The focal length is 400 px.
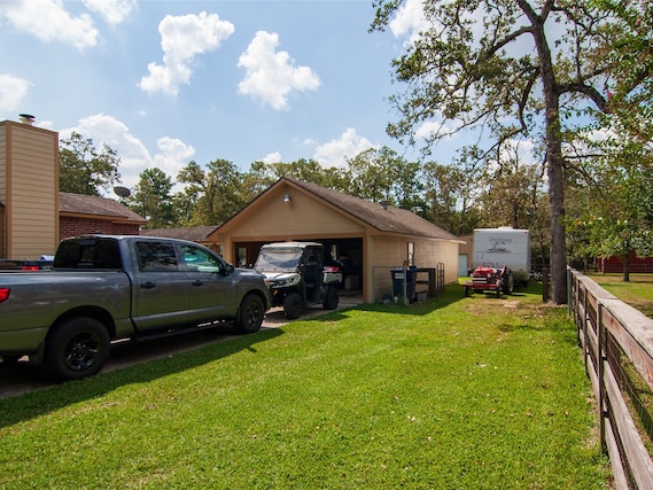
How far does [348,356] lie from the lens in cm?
662

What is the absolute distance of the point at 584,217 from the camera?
6883mm

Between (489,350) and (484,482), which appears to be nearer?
(484,482)

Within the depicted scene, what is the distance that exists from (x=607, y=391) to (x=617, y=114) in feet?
14.0

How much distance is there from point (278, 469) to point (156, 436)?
1.40 metres

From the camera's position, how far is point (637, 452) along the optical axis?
7.04 ft

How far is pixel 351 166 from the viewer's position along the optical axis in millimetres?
48388

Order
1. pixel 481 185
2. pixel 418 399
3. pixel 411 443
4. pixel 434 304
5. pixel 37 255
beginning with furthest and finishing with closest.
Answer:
pixel 481 185 > pixel 434 304 > pixel 37 255 > pixel 418 399 > pixel 411 443

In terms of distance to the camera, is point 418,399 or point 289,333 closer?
point 418,399

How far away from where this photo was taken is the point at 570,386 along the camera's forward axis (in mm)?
5043

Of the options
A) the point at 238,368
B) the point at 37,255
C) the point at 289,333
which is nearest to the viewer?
the point at 238,368

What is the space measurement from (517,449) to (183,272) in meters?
5.91

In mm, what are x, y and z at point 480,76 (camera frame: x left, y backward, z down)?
(-5389, -13772, -5901)

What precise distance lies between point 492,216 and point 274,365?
99.9 ft

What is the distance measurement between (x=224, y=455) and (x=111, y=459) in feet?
3.13

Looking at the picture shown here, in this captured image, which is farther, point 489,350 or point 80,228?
point 80,228

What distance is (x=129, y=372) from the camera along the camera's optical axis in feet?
19.5

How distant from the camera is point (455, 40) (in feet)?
44.5

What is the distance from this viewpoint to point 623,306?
318 centimetres

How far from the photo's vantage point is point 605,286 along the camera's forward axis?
71.7 feet

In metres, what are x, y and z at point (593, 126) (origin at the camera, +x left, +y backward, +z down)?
(-4.31, -6.27, -1.90)

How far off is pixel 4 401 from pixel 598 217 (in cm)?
882

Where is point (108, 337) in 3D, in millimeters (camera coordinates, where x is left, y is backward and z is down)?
(3167, -5929, 1353)
